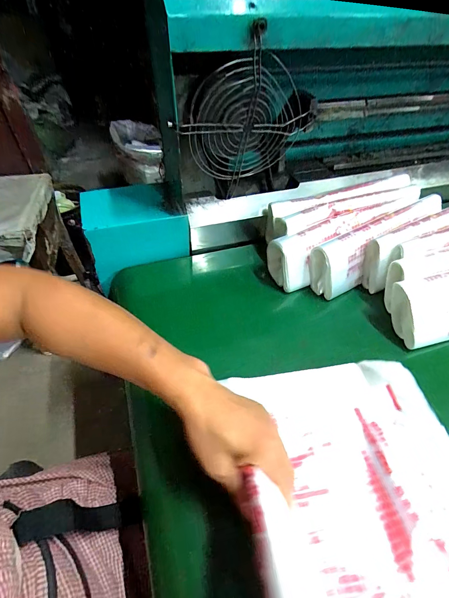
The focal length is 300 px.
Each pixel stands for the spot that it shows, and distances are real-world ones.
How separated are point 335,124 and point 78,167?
7.710 ft

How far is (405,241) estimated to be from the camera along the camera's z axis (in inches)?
18.25

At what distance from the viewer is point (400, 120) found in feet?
1.775

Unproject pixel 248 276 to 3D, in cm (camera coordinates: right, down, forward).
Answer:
(4.5, -4.1, 55.6)

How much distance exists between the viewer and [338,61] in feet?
1.384

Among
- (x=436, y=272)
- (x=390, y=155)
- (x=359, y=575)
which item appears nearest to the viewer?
(x=359, y=575)

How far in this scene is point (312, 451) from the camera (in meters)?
0.320

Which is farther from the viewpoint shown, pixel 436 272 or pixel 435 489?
pixel 436 272

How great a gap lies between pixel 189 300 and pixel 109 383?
63.6 centimetres

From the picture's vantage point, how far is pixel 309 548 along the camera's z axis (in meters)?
0.256

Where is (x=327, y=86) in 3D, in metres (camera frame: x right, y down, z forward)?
(0.160, -0.332, 0.462)

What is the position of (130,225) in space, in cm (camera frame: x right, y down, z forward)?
(-15.2, -11.9, 48.1)

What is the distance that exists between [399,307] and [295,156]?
34.6cm

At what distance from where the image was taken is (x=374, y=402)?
35.3 centimetres

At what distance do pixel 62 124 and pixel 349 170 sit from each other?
2387 mm

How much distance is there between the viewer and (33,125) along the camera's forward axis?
224.9cm

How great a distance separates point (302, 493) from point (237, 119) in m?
0.457

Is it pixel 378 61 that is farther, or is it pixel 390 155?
pixel 390 155

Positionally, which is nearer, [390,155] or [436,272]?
[436,272]

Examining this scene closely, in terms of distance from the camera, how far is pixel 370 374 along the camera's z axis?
371mm

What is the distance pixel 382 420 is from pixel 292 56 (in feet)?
1.515

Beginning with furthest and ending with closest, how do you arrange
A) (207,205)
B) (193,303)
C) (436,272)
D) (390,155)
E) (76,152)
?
(76,152) → (390,155) → (193,303) → (207,205) → (436,272)

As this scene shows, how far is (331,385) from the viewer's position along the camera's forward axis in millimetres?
367
